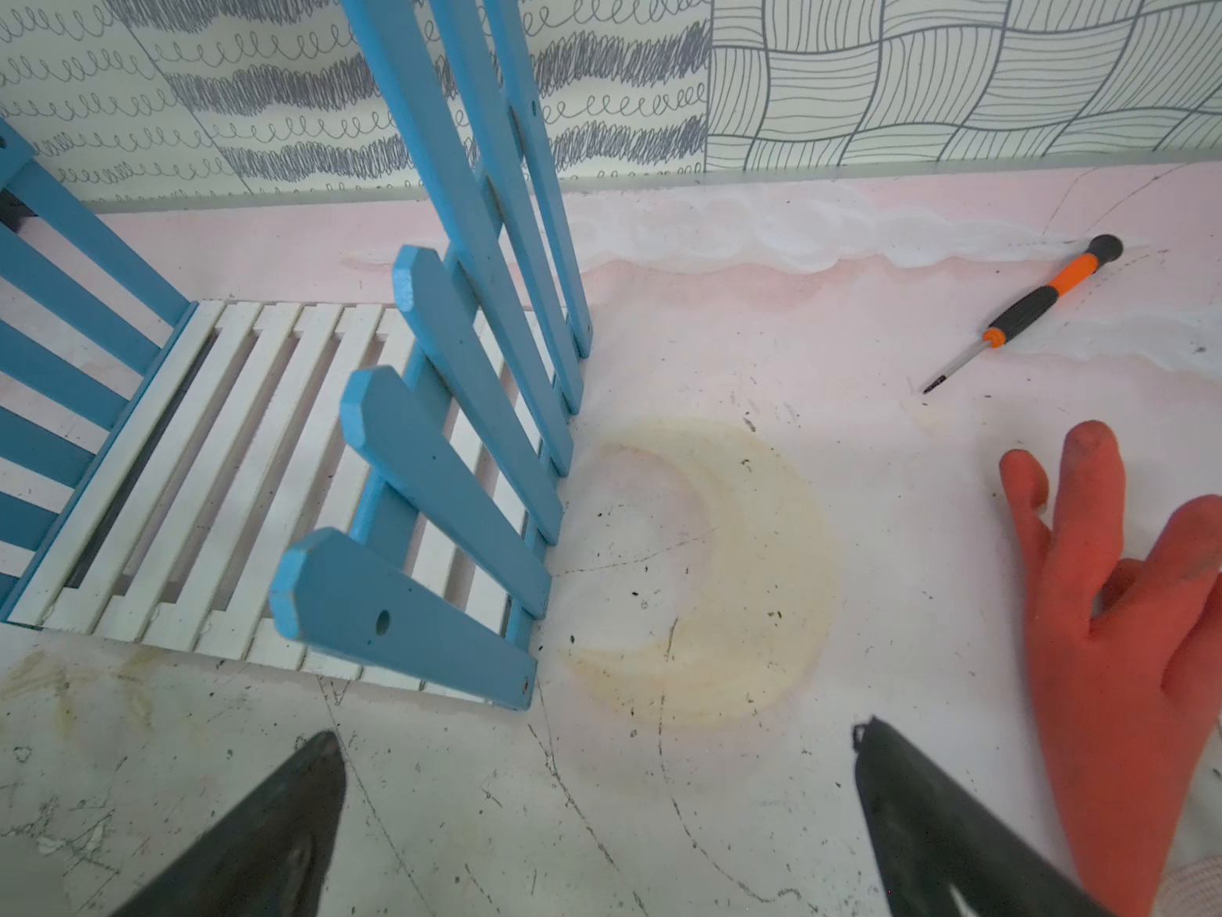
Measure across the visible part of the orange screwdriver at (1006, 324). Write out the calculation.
Real size ≈ 13.4 cm
Edge pixels: (928, 385), (1118, 238)
Size in pixels = √((1118 − 928)² + (385 − 238)²) = 240 px
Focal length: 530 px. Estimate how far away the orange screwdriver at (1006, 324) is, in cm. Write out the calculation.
Distance = focal length × real size / size in pixels = 530 × 13.4 / 240 = 29.6 cm
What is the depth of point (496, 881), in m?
0.213
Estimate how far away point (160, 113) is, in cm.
42.4
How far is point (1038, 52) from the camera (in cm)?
31.7
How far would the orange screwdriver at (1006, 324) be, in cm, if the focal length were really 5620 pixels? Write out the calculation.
Distance = focal length × real size / size in pixels = 5620 × 13.4 / 240 = 313.8 cm
